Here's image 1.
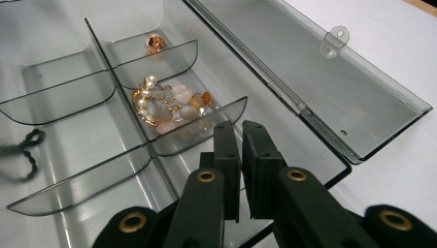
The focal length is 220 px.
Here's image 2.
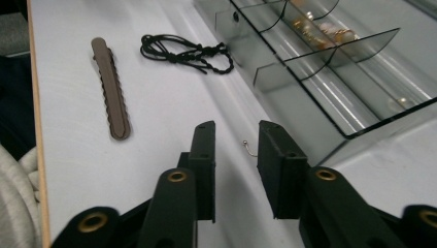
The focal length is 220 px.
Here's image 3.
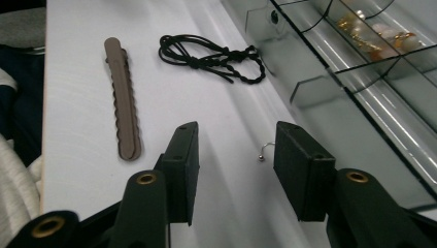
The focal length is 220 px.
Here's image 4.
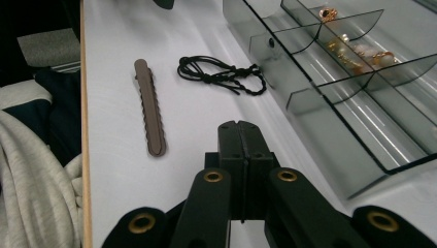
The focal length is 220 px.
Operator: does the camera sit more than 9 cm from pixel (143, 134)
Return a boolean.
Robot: true
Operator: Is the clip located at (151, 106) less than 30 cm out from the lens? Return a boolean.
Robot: true
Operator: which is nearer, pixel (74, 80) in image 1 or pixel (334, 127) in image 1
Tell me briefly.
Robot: Pixel (74, 80) in image 1 is closer to the camera.
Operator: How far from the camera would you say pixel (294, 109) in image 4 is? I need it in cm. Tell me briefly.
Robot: The depth is 13.5 cm.
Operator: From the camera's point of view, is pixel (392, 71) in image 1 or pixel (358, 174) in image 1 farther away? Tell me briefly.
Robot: That would be pixel (392, 71) in image 1.
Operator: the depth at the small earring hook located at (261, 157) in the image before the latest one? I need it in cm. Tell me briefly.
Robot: Depth: 11.1 cm.
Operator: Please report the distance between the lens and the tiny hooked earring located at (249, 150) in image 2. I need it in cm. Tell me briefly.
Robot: I'd say 13.0 cm.
